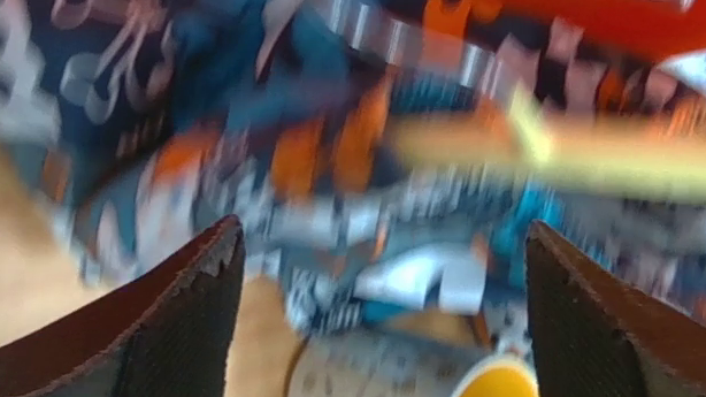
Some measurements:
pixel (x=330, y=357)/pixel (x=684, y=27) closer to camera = pixel (x=684, y=27)
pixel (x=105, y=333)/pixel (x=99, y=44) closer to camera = pixel (x=105, y=333)
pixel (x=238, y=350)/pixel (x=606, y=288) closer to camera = pixel (x=606, y=288)
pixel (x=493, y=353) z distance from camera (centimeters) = 37.1
